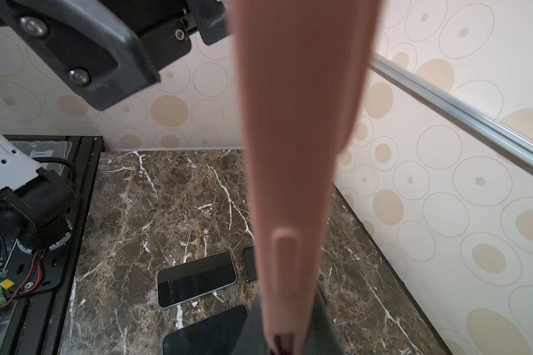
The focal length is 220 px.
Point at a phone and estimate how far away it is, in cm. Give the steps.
Position in the image: (185, 281)
Edges: (188, 262), (200, 295)
Size in the image = sqrt((200 - 188)**2 + (295 - 262)**2) = 35 px
Physical size ~ 6.8 cm
Distance = focal length * physical size / size in the image = 220 * 6.8 / 35 = 42.7 cm
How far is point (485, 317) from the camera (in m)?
0.483
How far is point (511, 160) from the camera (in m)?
0.438
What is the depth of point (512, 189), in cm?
43.9
